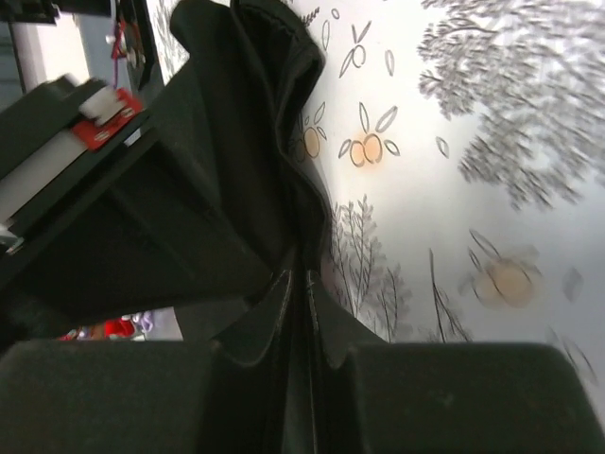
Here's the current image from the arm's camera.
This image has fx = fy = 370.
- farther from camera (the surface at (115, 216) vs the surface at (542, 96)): the surface at (115, 216)
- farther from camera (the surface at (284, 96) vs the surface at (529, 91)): the surface at (284, 96)
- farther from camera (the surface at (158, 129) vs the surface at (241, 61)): the surface at (241, 61)
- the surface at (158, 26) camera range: 30.8 cm
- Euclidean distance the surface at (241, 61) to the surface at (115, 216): 8.5 cm
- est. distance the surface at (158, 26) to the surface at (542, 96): 31.9 cm
